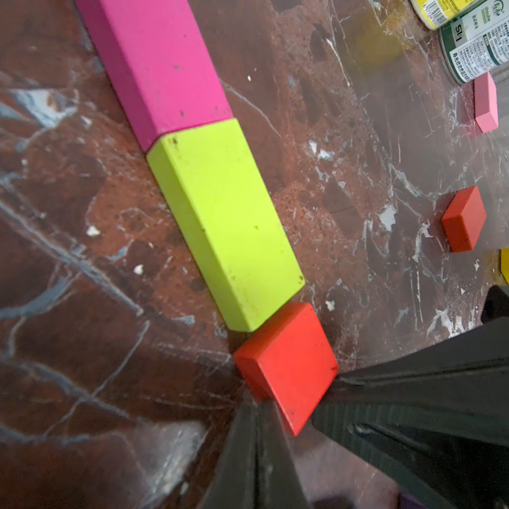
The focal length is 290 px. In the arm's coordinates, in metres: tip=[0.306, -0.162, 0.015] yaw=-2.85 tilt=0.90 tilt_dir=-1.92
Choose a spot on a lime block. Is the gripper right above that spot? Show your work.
Lime block: at (226, 220)
Where the gripper would land: (246, 410)
Offset right in the picture ≈ -0.019 m
Offset up in the picture ≈ 0.057 m
Picture right, in the arm's axes = (cos(yaw), sin(yaw)) = (cos(-2.85), sin(-2.85)) = (-0.958, -0.287)
Picture up, in the arm's axes = (-sin(yaw), cos(yaw)) = (0.287, -0.958)
Move = offset right × picture right + offset up × picture up = -0.019 × (-0.958, -0.287) + 0.057 × (0.287, -0.958) = (0.035, -0.049) m
Target = tip + move = (0.306, -0.162) + (0.035, -0.049) = (0.341, -0.211) m
Length of the move = √(0.035² + (-0.049)²) = 0.060 m
Lined up (within 0.02 m)? 0.060 ≥ 0.02, so no
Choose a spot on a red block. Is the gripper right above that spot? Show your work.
Red block: at (288, 365)
Where the gripper would land: (246, 410)
Offset right in the picture ≈ 0.006 m
Offset up in the picture ≈ 0.015 m
Picture right, in the arm's axes = (cos(yaw), sin(yaw)) = (cos(-2.85), sin(-2.85)) = (-0.958, -0.287)
Picture up, in the arm's axes = (-sin(yaw), cos(yaw)) = (0.287, -0.958)
Move = offset right × picture right + offset up × picture up = 0.006 × (-0.958, -0.287) + 0.015 × (0.287, -0.958) = (-0.001, -0.016) m
Target = tip + move = (0.306, -0.162) + (-0.001, -0.016) = (0.305, -0.178) m
Length of the move = √((-0.001)² + (-0.016)²) = 0.016 m
Lined up (within 0.02 m)? 0.016 < 0.02, so yes
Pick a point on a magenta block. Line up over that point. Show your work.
Magenta block: at (160, 61)
Where the gripper would land: (246, 410)
Offset right in the picture ≈ -0.043 m
Offset up in the picture ≈ 0.096 m
Picture right, in the arm's axes = (cos(yaw), sin(yaw)) = (cos(-2.85), sin(-2.85)) = (-0.958, -0.287)
Picture up, in the arm's axes = (-sin(yaw), cos(yaw)) = (0.287, -0.958)
Move = offset right × picture right + offset up × picture up = -0.043 × (-0.958, -0.287) + 0.096 × (0.287, -0.958) = (0.069, -0.080) m
Target = tip + move = (0.306, -0.162) + (0.069, -0.080) = (0.375, -0.242) m
Length of the move = √(0.069² + (-0.080)²) = 0.106 m
Lined up before the move (within 0.02 m)? 0.106 ≥ 0.02, so no
